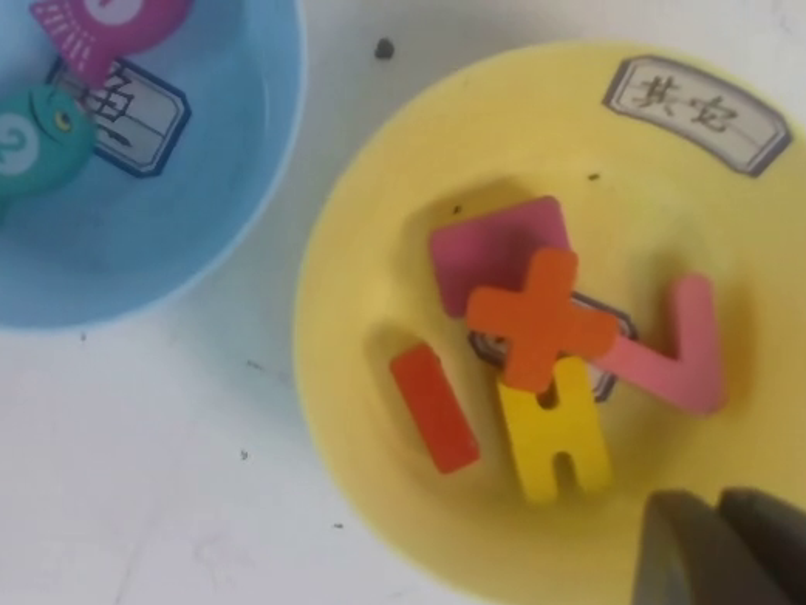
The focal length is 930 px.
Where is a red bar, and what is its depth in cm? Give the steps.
Location: (433, 409)
Edges: (407, 350), (461, 467)
Size in the image = √((461 - 407)² + (467 - 350)²) = 129 px
True size ≈ 3.3 cm
Depth = focal length · true size / size in the image = 930 · 3.3 / 129 = 23.8 cm
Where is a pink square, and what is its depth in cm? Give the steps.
Location: (483, 248)
Edges: (436, 276), (566, 236)
Size in the image = √((566 - 436)² + (276 - 236)²) = 136 px
True size ≈ 3.3 cm
Depth = focal length · true size / size in the image = 930 · 3.3 / 136 = 22.6 cm
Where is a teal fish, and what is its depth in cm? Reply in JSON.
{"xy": [6, 143], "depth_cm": 24.2}
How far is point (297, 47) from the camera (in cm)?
21.5
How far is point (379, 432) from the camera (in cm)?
24.0
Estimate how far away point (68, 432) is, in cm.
26.0
